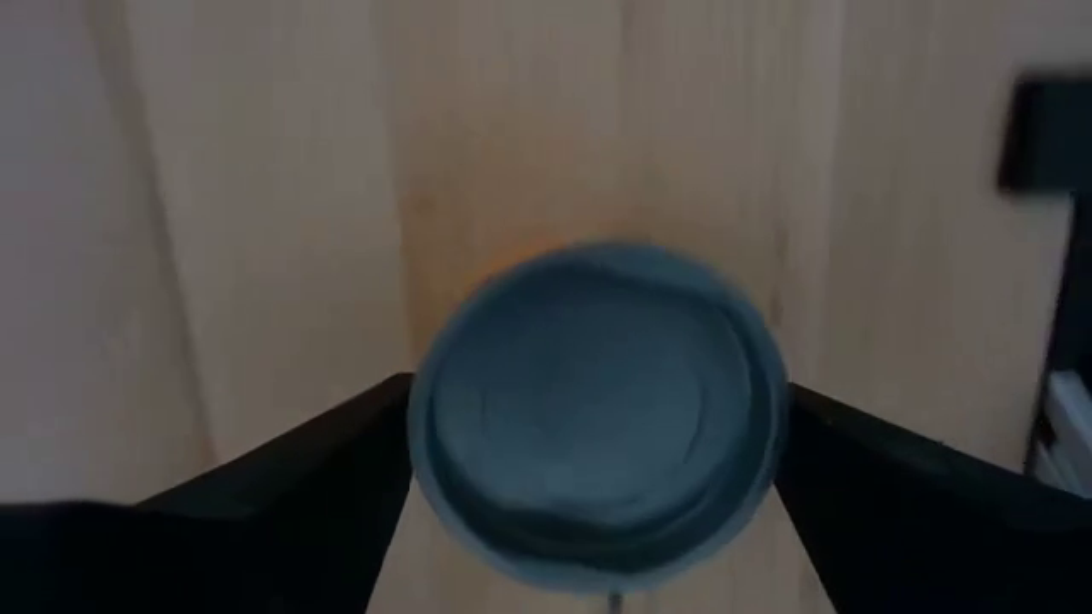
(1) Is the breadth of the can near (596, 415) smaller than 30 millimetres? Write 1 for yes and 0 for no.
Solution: 0
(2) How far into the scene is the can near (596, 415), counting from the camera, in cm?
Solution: 9.5 centimetres.
